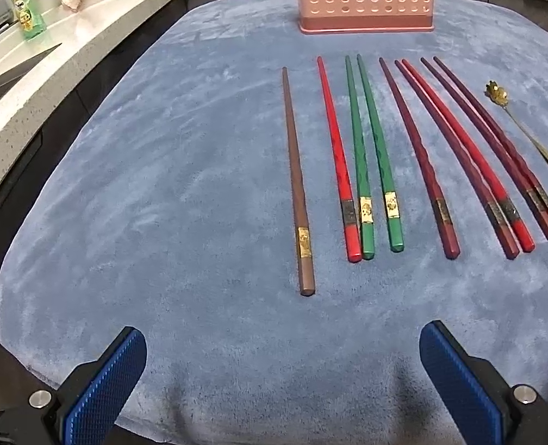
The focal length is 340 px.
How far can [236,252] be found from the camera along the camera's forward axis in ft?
0.62

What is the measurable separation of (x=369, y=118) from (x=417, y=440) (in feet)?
0.74

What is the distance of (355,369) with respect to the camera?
14.2 cm

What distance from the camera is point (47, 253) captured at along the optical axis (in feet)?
0.70

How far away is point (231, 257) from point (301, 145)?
0.10m

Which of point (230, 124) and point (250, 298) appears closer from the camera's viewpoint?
point (250, 298)

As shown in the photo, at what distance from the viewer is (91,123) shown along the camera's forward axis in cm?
32.1

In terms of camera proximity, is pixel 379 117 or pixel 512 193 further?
pixel 379 117

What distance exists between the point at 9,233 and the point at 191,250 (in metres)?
0.24

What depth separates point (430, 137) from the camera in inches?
9.02

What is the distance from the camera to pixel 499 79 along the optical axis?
27.6cm

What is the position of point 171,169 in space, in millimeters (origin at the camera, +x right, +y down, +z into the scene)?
(-78, -41, 244)

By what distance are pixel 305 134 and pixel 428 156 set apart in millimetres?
93

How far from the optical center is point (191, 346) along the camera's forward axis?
0.16m

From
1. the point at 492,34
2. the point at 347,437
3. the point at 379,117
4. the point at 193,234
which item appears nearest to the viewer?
the point at 347,437

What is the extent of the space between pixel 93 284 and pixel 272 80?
23.9 cm

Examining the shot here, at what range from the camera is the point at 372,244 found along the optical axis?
0.18 metres

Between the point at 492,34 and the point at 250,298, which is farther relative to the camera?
the point at 492,34

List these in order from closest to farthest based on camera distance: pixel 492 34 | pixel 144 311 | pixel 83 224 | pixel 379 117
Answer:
pixel 144 311
pixel 83 224
pixel 379 117
pixel 492 34

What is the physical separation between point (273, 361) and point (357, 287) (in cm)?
5.7

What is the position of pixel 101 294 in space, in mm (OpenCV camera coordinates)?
(-107, 44, 185)

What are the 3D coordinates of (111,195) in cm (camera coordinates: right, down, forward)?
(-12.7, -2.2, 23.9)

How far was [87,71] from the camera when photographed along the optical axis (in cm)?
38.3
